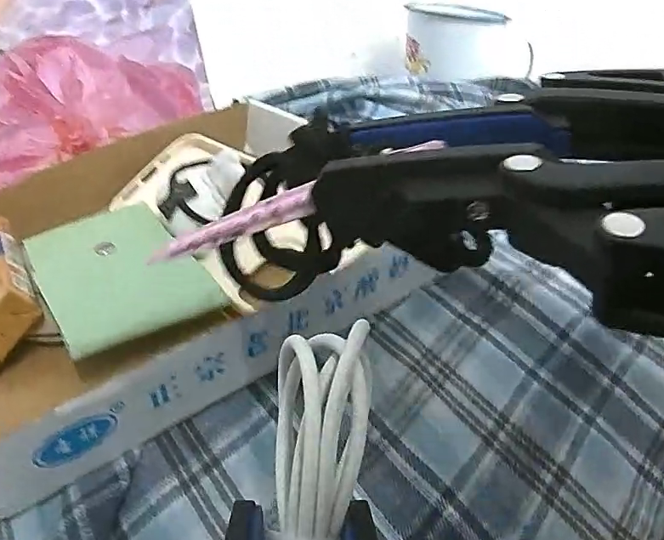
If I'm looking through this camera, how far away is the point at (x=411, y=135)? It's roughly 13.1 centimeters from the lens.
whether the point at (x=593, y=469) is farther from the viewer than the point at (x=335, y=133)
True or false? True.
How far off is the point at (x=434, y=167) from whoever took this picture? It's roughly 10.7 centimeters from the lens.
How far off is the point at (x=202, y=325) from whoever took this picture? About 22.0 centimeters.
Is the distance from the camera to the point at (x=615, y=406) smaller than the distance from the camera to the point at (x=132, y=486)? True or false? False.
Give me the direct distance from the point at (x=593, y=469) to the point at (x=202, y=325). It's about 17.0 centimeters.
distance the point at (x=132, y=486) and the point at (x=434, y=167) That's roughly 14.1 centimeters.
